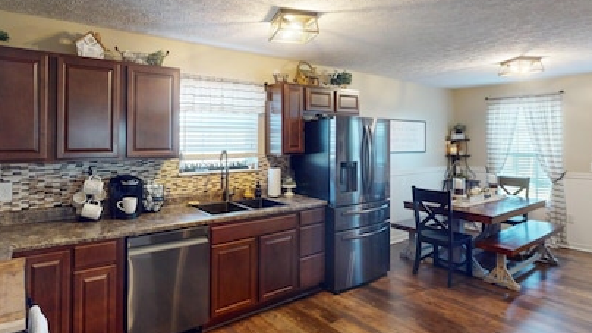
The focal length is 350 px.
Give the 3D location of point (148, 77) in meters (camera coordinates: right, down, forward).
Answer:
(-1.15, -0.70, 2.56)

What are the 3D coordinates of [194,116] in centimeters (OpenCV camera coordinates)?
(-99, -48, 323)

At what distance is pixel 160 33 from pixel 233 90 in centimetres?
90

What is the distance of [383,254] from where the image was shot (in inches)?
154

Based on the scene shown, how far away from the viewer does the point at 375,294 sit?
3.55 metres

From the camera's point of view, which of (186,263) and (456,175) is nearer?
(186,263)

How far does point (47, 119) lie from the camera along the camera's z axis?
2170 mm

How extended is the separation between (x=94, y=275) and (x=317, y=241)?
196 centimetres

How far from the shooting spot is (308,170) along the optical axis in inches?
146

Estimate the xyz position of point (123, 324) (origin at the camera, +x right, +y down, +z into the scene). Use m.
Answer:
(-1.15, 1.04, 2.32)

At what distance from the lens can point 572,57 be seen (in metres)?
3.86

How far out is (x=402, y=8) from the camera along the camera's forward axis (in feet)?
7.68

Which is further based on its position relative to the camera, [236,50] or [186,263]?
[236,50]

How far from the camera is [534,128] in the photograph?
5.27 m

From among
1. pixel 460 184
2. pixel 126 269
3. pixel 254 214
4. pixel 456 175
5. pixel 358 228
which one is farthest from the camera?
pixel 456 175

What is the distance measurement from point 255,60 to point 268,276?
2.14 m

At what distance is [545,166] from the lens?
17.0 ft

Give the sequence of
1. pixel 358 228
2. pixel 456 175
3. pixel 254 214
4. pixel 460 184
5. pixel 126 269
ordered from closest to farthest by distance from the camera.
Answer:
pixel 126 269, pixel 254 214, pixel 358 228, pixel 460 184, pixel 456 175

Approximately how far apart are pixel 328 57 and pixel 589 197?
3.96 meters

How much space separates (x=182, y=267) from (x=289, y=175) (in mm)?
1722

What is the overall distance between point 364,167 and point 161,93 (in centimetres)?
211

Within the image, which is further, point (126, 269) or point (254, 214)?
point (254, 214)

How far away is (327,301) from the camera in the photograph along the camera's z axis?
3390 mm
